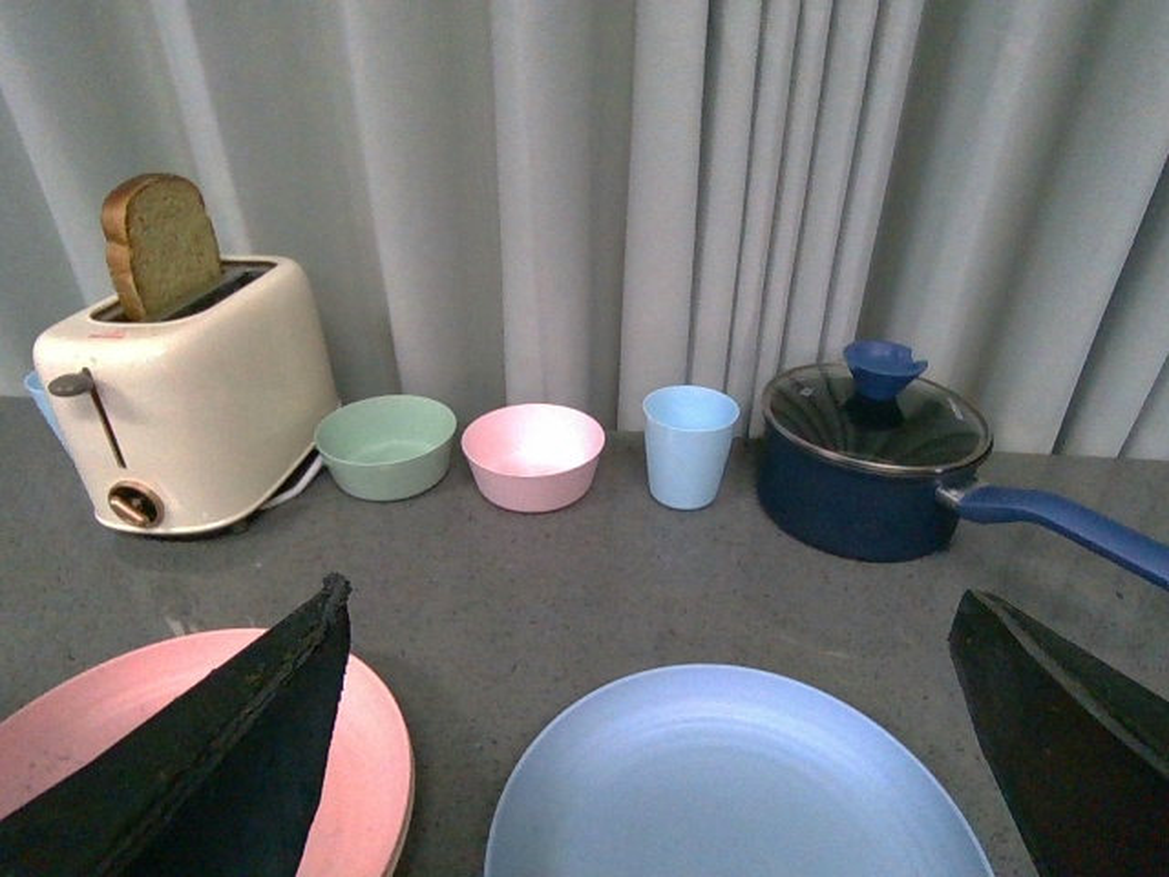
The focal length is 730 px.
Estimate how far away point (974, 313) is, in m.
0.632
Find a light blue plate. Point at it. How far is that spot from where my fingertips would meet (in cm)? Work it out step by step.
Where the fingertips would meet: at (641, 610), depth ≈ 10.0 cm
Light blue plate: at (731, 786), depth ≈ 37.4 cm
Ahead = object depth - fingertip depth = 37.4 - 10.0 = 27.4 cm
Right of the fingertips ≈ 6.8 cm
Down from the fingertips ≈ 15.3 cm
Total distance = √(ahead² + right² + down²) = √(27.4² + 6.8² + 15.3²) = 32.1 cm
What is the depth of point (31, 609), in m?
0.487
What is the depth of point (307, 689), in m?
0.084
